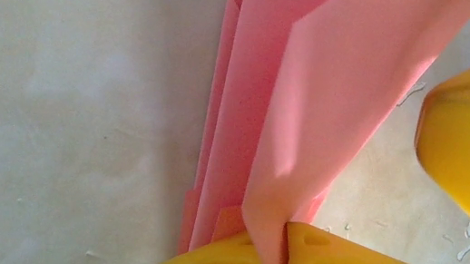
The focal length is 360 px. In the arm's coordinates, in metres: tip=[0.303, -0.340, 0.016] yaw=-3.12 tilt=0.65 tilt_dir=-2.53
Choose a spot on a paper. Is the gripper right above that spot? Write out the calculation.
Paper: pixel (281, 106)
Where the gripper would land: (280, 237)
Error right in the image: about -0.011 m
Error up in the image: about 0.037 m
Image right, in the arm's axes = (cos(yaw), sin(yaw)) = (cos(-3.12), sin(-3.12)) = (-1.000, -0.022)
Image up, in the arm's axes = (-sin(yaw), cos(yaw)) = (0.022, -1.000)
Move = error right * image right + error up * image up = -0.011 * (-1.000, -0.022) + 0.037 * (0.022, -1.000) = (0.012, -0.037) m
Target = tip + move = (0.303, -0.340) + (0.012, -0.037) = (0.315, -0.377) m
Distance to move = sqrt(0.012^2 + (-0.037)^2) = 0.039 m
Lined up (within 0.02 m)? 0.039 >= 0.02, so no
